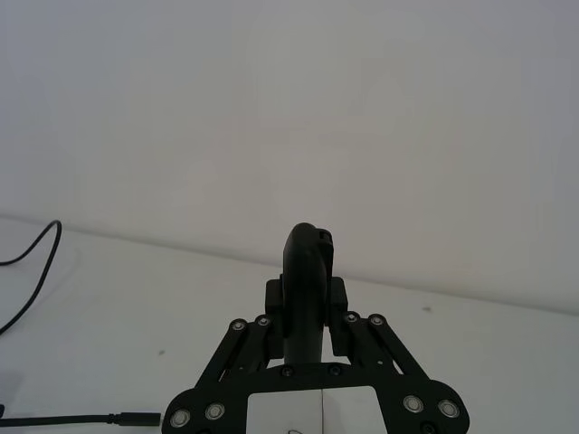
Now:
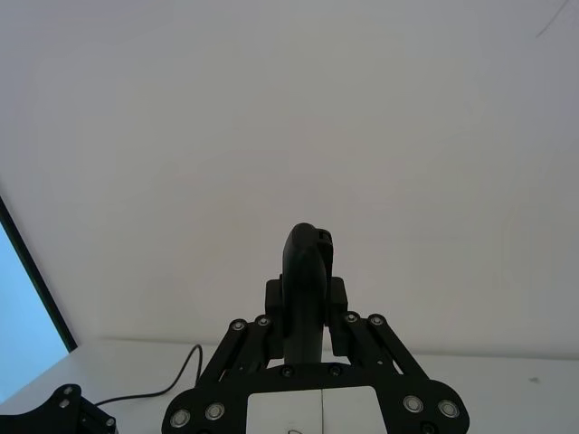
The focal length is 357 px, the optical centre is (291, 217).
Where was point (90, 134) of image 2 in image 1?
out of view
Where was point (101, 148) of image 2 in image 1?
out of view
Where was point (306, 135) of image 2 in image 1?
out of view
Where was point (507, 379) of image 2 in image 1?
[403, 303]
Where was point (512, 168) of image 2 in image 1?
[471, 87]
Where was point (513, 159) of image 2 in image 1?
[475, 77]
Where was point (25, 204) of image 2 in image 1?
out of view
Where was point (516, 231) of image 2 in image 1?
[453, 158]
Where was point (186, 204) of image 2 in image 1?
[89, 40]
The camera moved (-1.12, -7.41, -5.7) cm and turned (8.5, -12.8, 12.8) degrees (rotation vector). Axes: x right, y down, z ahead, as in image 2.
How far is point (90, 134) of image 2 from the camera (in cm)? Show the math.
Same point in image 1: out of view, so can't triangulate
Depth ≈ 51.5 cm
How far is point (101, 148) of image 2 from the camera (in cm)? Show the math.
Same point in image 1: out of view, so can't triangulate
Depth ≈ 52.1 cm
